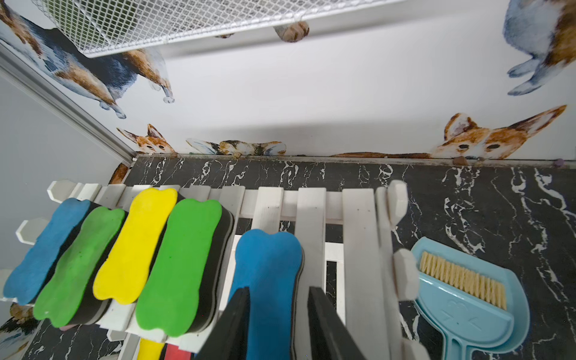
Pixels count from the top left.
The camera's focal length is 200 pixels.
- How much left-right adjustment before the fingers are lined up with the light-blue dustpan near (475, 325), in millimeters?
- 272 mm right, more or less.
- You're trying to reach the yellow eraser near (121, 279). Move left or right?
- Left for the yellow eraser near (121, 279).
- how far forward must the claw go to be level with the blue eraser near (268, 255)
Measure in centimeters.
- 1.8 cm in the pointing direction.
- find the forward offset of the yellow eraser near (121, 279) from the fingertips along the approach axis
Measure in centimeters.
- 2.3 cm in the pointing direction.
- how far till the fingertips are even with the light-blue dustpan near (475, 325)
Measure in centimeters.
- About 10.8 cm.
